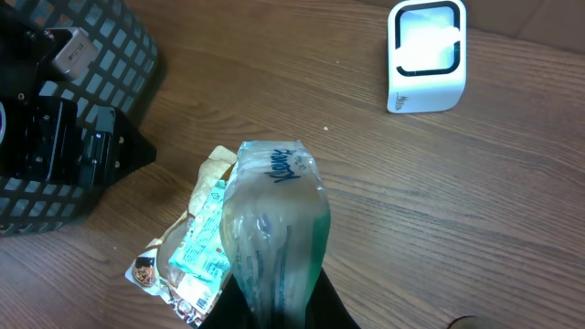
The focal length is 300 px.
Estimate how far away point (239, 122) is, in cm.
46.6
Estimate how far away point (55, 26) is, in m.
0.322
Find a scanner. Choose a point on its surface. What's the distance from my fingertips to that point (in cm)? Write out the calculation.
Where the fingertips would meet: at (289, 272), depth ≈ 9.5 cm
Scanner: at (425, 55), depth ≈ 35.6 cm
Ahead = object depth − fingertip depth = 35.6 − 9.5 = 26.1 cm
Right of the fingertips ≈ 16.4 cm
Down from the fingertips ≈ -16.5 cm
Total distance = √(ahead² + right² + down²) = √(26.1² + 16.4² + (-16.5)²) = 35.0 cm
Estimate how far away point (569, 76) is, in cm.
37.8
